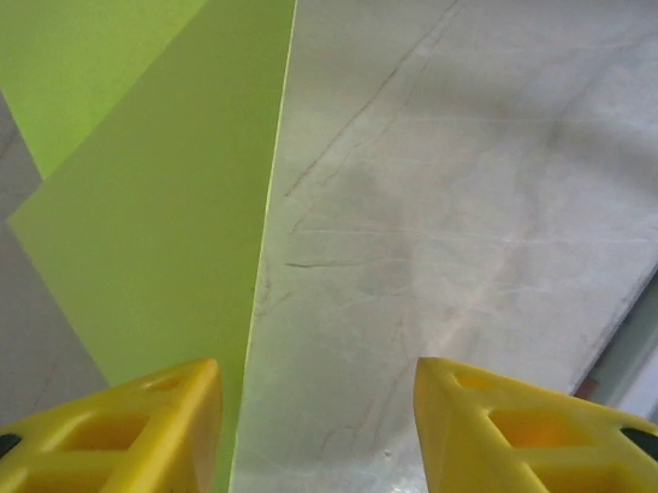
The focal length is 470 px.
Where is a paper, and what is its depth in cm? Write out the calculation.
Location: (142, 229)
Edges: (52, 174), (264, 204)
Span in the image = √((264 - 52)² + (204 - 174)²) = 214 px
True span ≈ 5.6 cm
Depth = focal length · true span / span in the image = 470 · 5.6 / 214 = 12.3 cm
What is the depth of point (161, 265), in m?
0.120
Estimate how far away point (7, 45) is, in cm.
12.7
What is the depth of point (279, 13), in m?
0.131
